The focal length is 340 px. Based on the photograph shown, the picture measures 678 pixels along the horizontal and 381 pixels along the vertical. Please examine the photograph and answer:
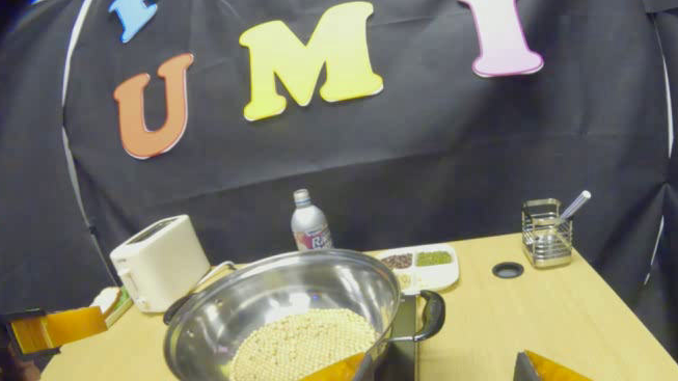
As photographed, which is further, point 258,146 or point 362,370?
point 258,146

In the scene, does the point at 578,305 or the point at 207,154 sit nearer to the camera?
the point at 578,305

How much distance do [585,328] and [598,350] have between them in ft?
0.158

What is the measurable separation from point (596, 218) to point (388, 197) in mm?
540

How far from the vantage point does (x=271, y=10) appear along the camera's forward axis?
78.0cm

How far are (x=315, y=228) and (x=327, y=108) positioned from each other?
0.372 meters

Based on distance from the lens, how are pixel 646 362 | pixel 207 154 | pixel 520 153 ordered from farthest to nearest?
pixel 207 154, pixel 520 153, pixel 646 362

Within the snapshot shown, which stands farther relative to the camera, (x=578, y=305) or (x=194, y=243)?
(x=194, y=243)

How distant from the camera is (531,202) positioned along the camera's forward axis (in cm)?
53.0

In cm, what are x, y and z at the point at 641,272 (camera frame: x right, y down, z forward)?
(85.3, 25.1, 64.0)

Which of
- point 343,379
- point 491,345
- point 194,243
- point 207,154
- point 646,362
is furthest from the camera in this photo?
point 207,154

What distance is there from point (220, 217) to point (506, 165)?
0.777 meters

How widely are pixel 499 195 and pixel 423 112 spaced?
292 mm

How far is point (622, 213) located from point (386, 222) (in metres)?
0.624

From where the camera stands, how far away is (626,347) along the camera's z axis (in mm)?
229

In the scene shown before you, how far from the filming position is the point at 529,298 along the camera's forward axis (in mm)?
394

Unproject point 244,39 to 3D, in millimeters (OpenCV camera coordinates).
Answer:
(-291, -464, 809)

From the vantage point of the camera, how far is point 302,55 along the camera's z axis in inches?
30.93

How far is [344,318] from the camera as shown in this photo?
39.0 cm

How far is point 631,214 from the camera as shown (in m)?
0.617

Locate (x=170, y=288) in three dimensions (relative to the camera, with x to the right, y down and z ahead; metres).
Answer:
(-0.393, 0.219, 0.650)

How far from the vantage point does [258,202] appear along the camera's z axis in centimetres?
89.6

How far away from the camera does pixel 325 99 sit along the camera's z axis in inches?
31.28
